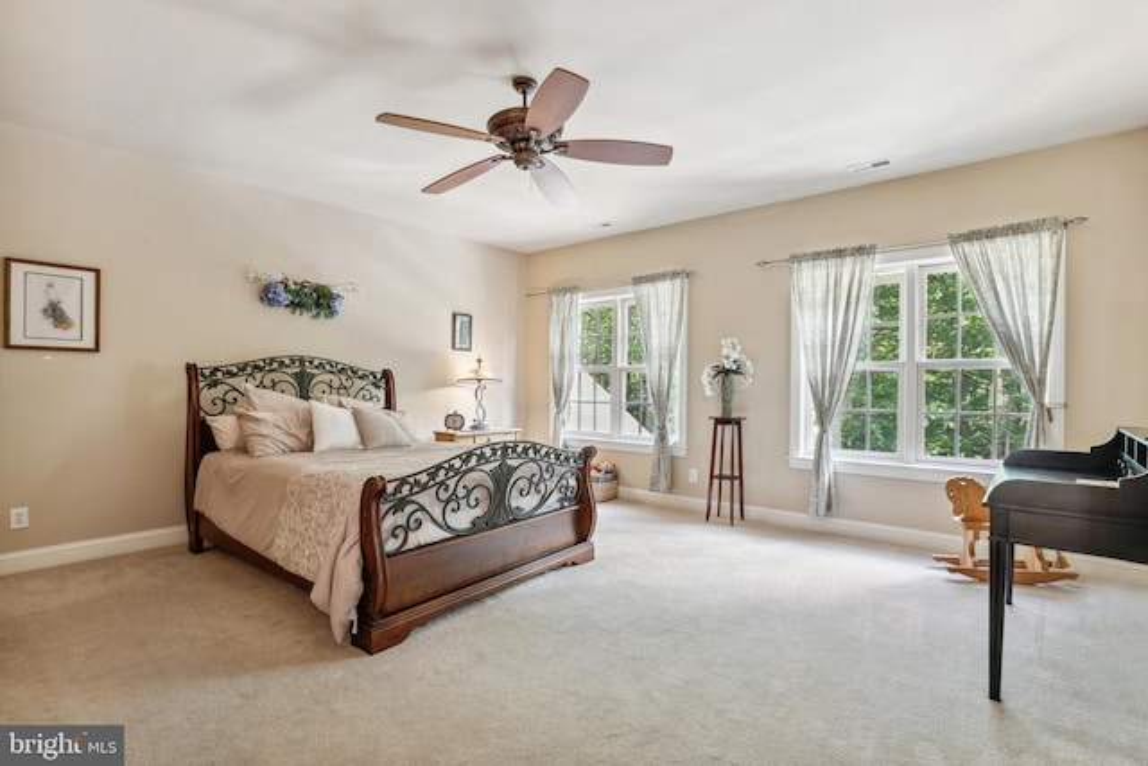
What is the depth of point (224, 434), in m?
3.973
